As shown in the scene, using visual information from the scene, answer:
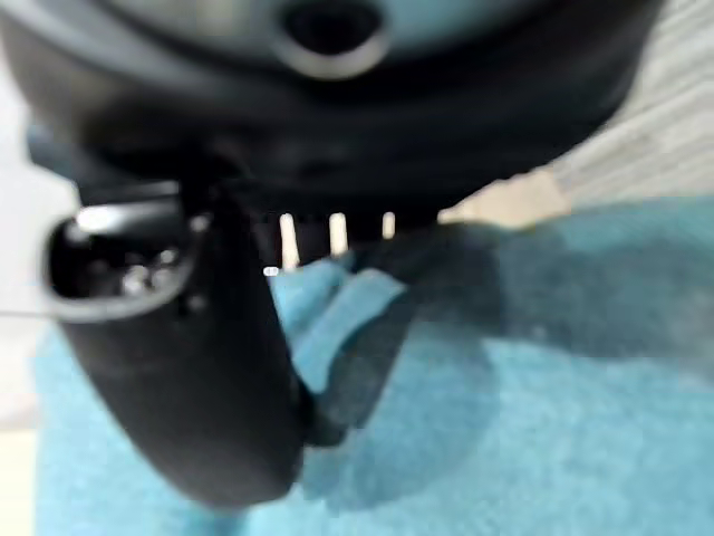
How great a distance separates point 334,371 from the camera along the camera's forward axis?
0.104 metres

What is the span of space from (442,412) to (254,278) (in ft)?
0.190

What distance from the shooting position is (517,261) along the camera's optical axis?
0.361ft

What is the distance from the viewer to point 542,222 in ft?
0.395

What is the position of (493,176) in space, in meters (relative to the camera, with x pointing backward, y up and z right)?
(-0.066, 0.021, 0.027)

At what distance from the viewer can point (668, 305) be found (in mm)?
92

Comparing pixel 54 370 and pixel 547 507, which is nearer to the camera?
pixel 547 507

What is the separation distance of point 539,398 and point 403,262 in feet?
0.186

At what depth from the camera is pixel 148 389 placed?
0.061 m

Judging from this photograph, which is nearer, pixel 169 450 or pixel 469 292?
pixel 169 450

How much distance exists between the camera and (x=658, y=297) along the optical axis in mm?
94

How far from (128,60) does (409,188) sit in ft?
0.158

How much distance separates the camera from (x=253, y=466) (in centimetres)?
7.7

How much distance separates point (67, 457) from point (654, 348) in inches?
5.77

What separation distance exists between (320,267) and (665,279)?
108 mm

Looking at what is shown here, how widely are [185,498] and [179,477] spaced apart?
18 millimetres

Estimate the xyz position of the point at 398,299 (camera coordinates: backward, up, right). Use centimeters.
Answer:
(-10.7, -0.6, 1.4)

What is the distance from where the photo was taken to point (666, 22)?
452mm

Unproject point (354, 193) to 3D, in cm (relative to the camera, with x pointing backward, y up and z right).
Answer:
(-7.0, 1.8, 0.0)

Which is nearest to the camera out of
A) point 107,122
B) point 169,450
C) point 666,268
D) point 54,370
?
point 107,122

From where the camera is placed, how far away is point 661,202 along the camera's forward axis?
114 mm

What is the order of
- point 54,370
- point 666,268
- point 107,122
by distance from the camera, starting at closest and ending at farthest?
point 107,122 → point 666,268 → point 54,370
